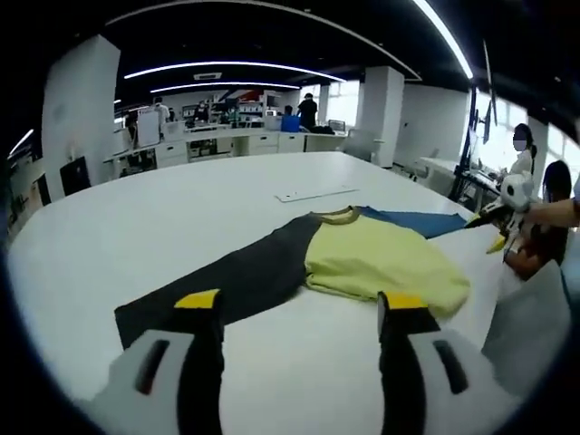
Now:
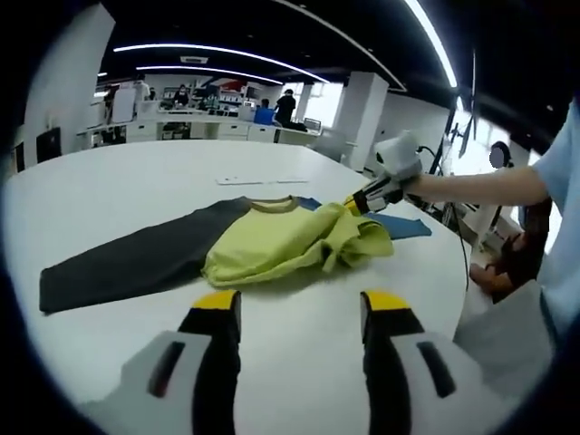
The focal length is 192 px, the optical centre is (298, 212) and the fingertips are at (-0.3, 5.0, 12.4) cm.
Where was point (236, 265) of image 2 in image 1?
[331, 275]
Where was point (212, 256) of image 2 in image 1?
[310, 271]
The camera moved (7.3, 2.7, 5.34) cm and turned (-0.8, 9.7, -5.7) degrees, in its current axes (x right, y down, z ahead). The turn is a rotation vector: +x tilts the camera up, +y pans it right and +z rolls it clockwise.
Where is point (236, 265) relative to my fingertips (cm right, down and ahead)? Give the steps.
In image 1: (331, 275)
Lens distortion: too large to triangulate
Depth by eye ≈ 23.1 cm
Right of the camera ≈ -8.0 cm
Down from the camera ≈ 6.8 cm
Offset = (right, down, depth) - fingertips = (-8.0, 6.8, 23.1) - (-0.3, 5.0, 12.4) = (-7.7, 1.8, 10.7) cm
If I closed now, would that point be between the fingertips? no
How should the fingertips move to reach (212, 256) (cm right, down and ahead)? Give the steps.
In image 1: (310, 271)
Lens distortion: too large to triangulate
Depth by eye ≈ 22.5 cm
Right of the camera ≈ -11.1 cm
Down from the camera ≈ 5.7 cm
Offset = (right, down, depth) - fingertips = (-11.1, 5.7, 22.5) - (-0.3, 5.0, 12.4) = (-10.8, 0.7, 10.1) cm
If I closed now, would that point be between the fingertips? no
